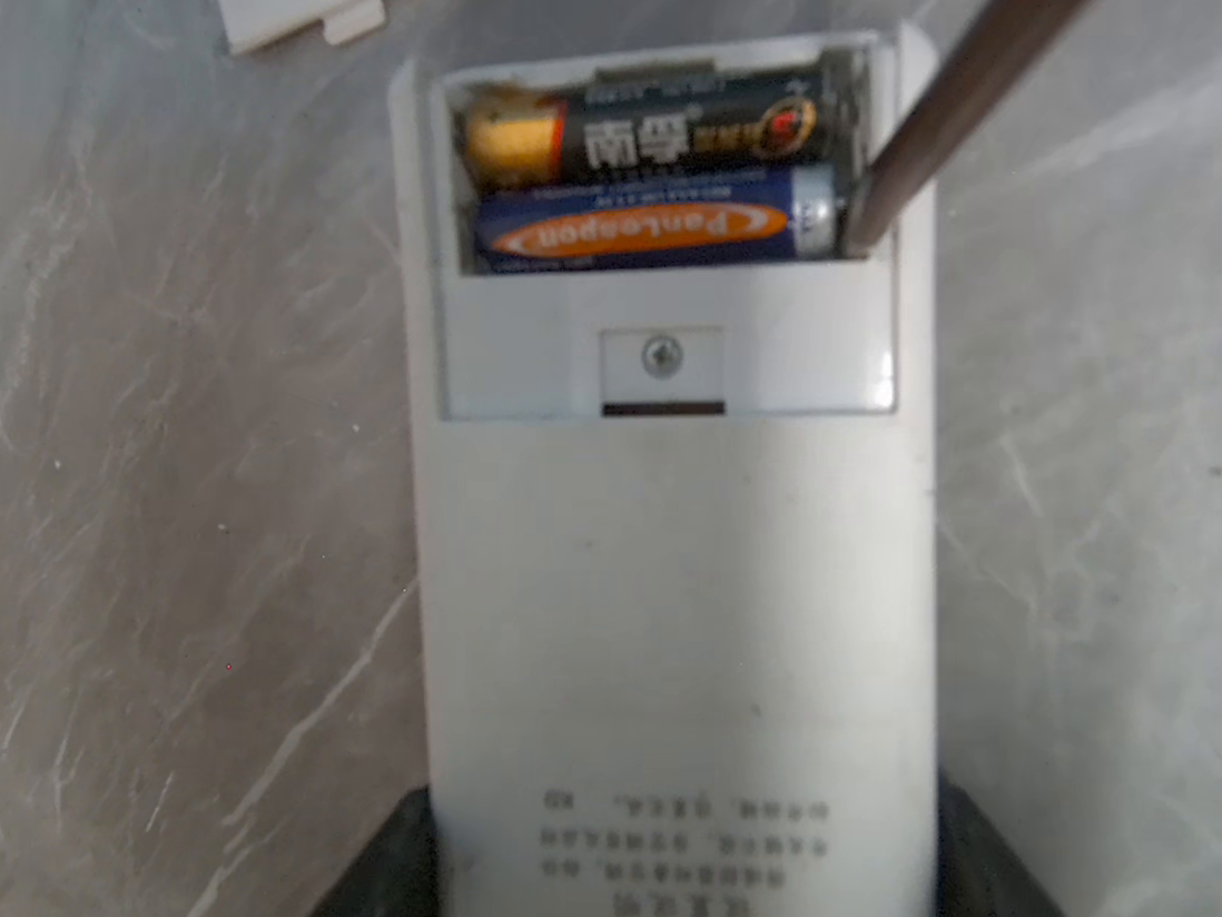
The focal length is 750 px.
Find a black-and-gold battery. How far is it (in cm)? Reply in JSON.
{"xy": [688, 119], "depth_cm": 8.3}
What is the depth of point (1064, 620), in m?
0.089
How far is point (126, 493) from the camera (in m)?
0.156
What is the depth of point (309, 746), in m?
0.142
